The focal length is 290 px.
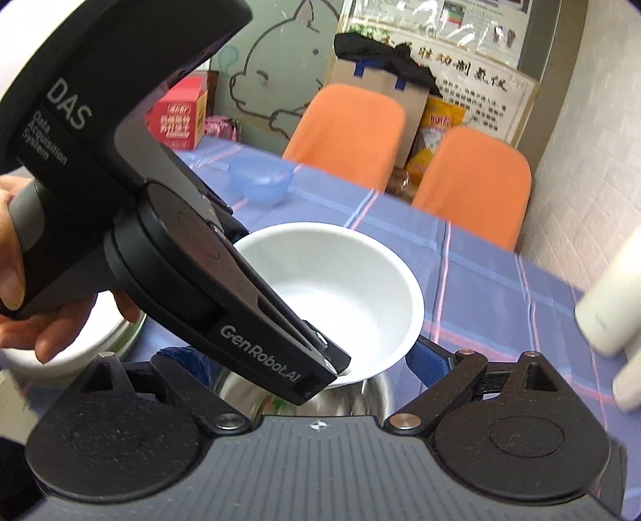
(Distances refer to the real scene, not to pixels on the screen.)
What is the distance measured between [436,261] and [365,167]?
571 millimetres

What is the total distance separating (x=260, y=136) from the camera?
5.399ft

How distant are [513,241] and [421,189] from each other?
36.2 centimetres

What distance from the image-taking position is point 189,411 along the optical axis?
0.059 meters

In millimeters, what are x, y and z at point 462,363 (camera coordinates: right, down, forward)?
(43, 31, 80)

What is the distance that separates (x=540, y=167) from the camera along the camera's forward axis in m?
1.043

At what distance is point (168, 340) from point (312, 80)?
1.511 meters

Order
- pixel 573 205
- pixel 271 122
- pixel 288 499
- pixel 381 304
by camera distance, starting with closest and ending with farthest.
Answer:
1. pixel 288 499
2. pixel 381 304
3. pixel 573 205
4. pixel 271 122

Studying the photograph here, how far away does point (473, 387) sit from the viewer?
0.240 feet

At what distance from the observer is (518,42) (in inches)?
31.81

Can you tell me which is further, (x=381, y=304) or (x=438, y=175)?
(x=438, y=175)

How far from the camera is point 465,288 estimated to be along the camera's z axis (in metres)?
0.385

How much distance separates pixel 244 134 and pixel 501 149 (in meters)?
1.426

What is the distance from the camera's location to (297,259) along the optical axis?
0.595 ft

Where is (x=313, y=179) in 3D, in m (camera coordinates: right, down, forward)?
(-0.013, -0.153, 0.548)

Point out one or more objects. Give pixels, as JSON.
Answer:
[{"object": "shiny metal bowl", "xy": [360, 396]}]

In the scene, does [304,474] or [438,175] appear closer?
[304,474]

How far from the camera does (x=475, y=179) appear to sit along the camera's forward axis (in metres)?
0.845
